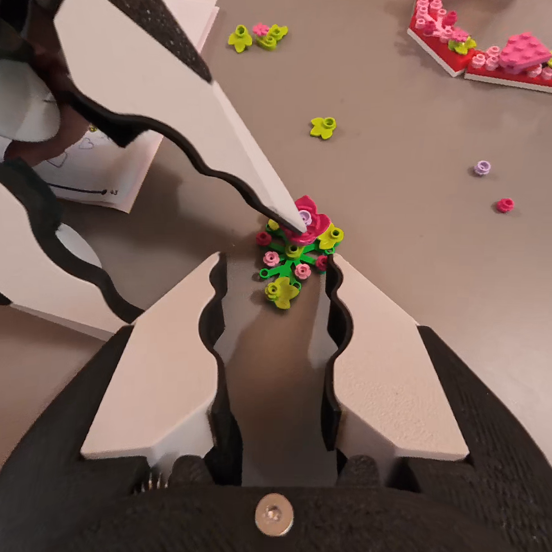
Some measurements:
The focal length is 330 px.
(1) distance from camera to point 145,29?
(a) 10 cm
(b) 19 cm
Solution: a
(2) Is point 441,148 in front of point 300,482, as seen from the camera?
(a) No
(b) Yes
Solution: a
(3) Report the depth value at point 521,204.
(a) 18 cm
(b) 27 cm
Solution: a
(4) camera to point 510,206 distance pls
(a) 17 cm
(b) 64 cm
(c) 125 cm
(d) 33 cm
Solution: a
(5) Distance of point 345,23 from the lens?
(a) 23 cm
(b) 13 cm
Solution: a
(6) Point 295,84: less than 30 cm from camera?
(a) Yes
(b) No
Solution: a
